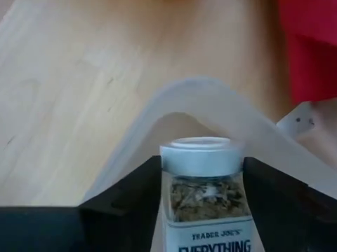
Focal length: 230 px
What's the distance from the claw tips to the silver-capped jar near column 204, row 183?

Roughly 0.6 inches

